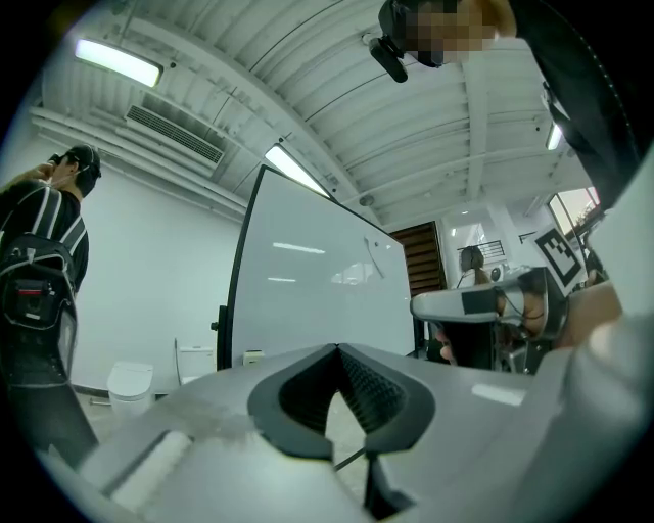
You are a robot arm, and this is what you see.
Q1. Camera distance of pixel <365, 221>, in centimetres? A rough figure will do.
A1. 95 cm

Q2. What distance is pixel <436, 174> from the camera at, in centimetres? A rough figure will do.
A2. 170 cm

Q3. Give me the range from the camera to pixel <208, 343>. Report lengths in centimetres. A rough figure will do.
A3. 151 cm

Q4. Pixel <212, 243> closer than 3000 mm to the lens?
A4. yes

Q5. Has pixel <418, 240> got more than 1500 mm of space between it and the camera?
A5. yes

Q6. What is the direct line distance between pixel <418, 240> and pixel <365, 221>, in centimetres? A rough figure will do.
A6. 236 cm

